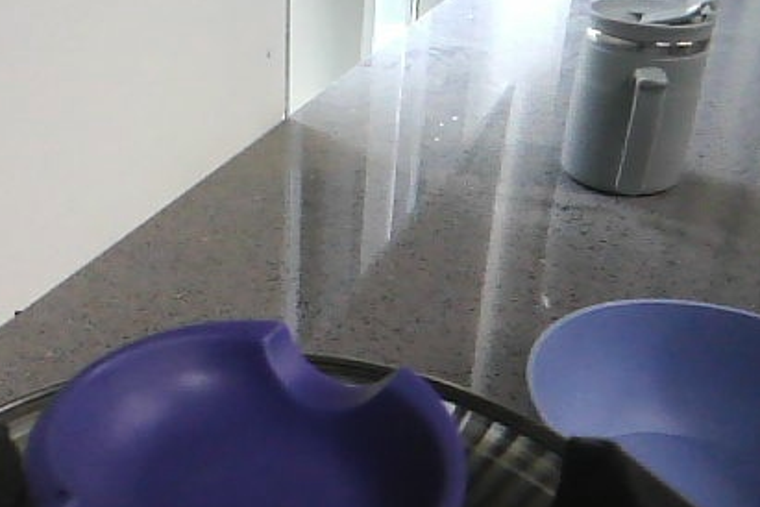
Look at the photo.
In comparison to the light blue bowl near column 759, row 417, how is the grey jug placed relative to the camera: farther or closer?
farther
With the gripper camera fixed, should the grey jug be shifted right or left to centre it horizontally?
left
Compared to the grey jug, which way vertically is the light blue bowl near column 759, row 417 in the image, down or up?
down
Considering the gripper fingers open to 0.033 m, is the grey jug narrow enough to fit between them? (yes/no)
no
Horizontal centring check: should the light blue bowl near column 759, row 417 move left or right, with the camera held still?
left
